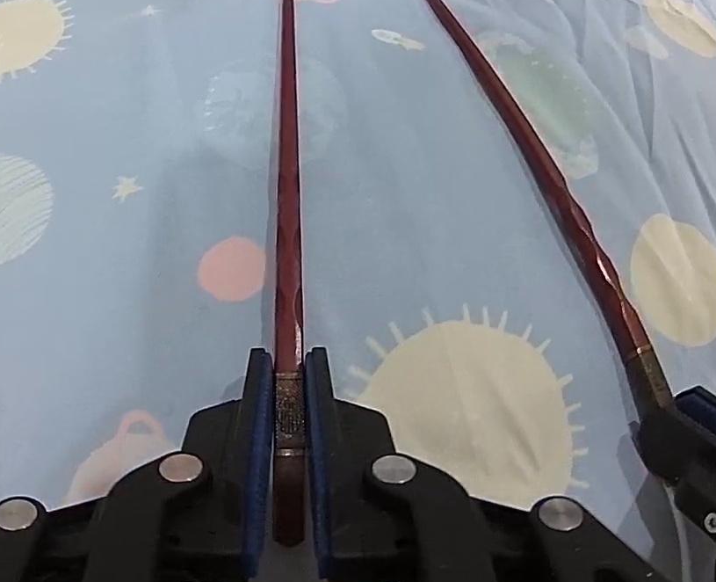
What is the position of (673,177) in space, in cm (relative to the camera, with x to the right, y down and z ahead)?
(12.4, -3.9, 18.1)

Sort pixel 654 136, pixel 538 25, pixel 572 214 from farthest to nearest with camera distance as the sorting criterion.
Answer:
pixel 538 25 > pixel 654 136 > pixel 572 214

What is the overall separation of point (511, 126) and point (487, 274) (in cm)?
6.1

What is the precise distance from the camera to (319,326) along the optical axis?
5.58 inches

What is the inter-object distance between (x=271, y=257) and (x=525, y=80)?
124 millimetres

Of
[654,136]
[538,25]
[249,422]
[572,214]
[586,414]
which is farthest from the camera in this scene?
[538,25]

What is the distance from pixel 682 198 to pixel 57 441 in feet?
0.716

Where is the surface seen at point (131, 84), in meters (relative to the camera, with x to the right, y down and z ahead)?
(-0.081, -0.074, 0.173)

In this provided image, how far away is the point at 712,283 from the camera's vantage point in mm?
163

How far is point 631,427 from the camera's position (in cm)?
13.9

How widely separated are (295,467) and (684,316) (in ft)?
0.432

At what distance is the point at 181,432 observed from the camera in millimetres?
124

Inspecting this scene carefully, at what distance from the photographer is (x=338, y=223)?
15.6cm

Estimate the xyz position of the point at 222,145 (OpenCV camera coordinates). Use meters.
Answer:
(-0.043, -0.046, 0.164)

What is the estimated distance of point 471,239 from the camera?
6.28 inches

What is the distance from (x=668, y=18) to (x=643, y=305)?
0.178m

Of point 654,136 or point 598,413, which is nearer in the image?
point 598,413

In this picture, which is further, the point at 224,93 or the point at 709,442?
the point at 224,93

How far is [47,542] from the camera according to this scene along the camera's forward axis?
0.064m

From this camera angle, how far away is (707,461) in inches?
4.35

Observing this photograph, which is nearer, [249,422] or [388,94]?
[249,422]

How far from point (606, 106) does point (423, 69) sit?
3.02 inches

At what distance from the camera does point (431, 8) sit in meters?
0.208
